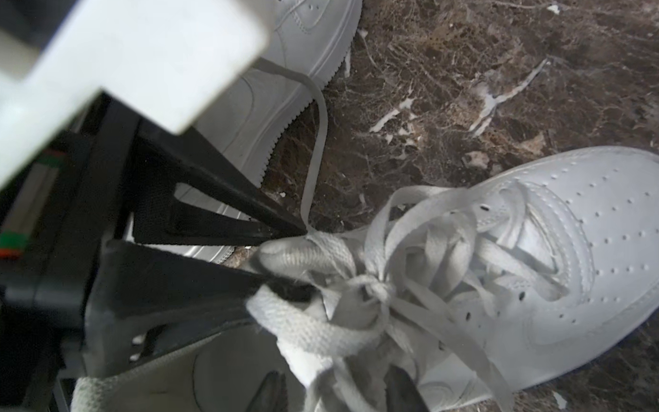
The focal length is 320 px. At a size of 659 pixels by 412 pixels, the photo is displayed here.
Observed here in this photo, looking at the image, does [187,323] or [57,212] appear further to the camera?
[187,323]

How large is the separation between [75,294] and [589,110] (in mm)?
275

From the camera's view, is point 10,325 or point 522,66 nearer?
point 10,325

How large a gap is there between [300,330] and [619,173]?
0.156 meters

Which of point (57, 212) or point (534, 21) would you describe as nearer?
point (57, 212)

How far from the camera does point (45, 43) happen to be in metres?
0.040

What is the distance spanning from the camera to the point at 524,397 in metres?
0.176

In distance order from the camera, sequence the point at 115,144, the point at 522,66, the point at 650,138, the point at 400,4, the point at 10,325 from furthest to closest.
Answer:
the point at 400,4
the point at 522,66
the point at 650,138
the point at 115,144
the point at 10,325

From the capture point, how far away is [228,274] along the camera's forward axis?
0.349ft

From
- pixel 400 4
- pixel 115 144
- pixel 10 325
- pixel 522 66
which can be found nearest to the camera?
pixel 10 325

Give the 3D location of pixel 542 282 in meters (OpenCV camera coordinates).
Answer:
(0.091, 0.030, 0.136)

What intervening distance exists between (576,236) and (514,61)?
145mm

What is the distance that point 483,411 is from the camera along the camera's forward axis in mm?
180

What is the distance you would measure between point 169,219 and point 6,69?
0.339 ft

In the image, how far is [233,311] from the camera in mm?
108

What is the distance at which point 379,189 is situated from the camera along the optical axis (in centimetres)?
23.5

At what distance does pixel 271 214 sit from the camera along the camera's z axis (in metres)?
0.138

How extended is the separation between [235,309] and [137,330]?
2.8 centimetres

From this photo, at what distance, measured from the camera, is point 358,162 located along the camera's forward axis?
246 millimetres

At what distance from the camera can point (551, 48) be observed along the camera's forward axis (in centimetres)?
22.5

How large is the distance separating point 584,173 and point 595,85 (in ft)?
0.338

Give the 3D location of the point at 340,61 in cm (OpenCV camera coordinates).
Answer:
(0.9, -11.5, 27.2)

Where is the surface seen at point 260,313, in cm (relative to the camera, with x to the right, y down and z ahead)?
(-2.3, 3.3, 10.6)
